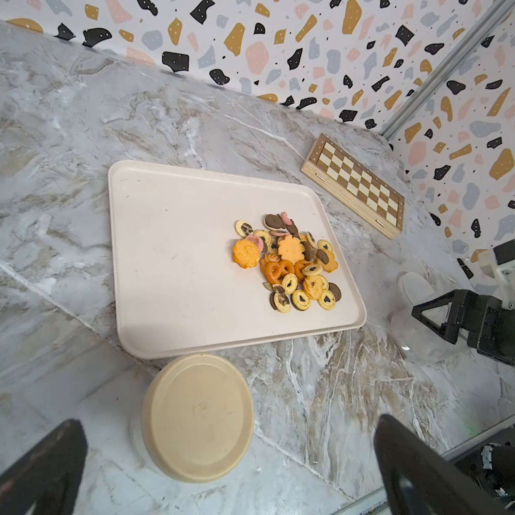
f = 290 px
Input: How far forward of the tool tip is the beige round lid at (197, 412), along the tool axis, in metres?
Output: 0.077 metres
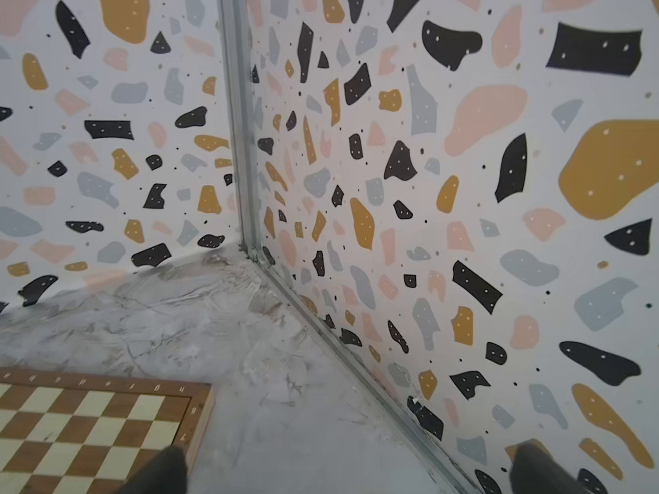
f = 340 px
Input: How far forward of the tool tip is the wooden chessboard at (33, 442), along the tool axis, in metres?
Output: 0.141 metres
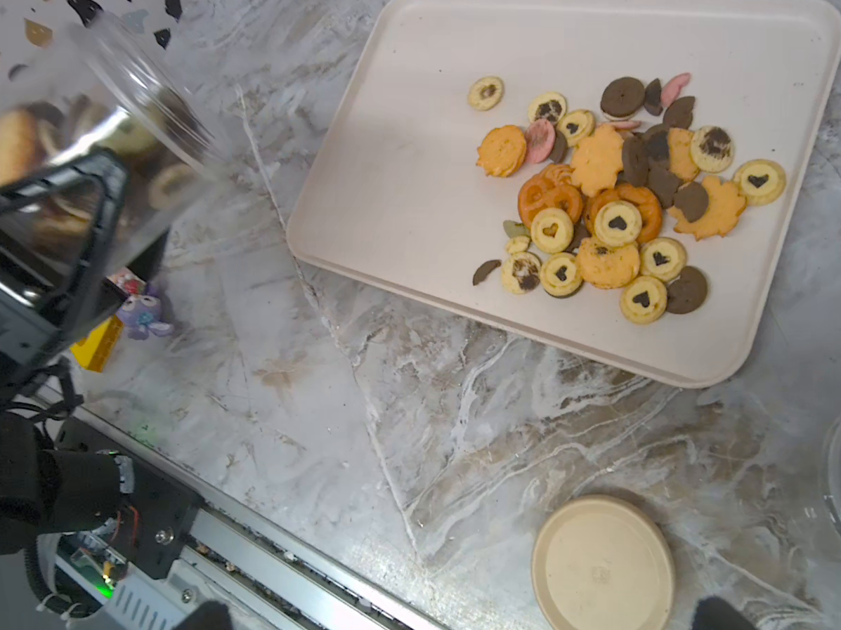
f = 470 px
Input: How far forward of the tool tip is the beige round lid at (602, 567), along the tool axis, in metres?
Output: 0.133 metres
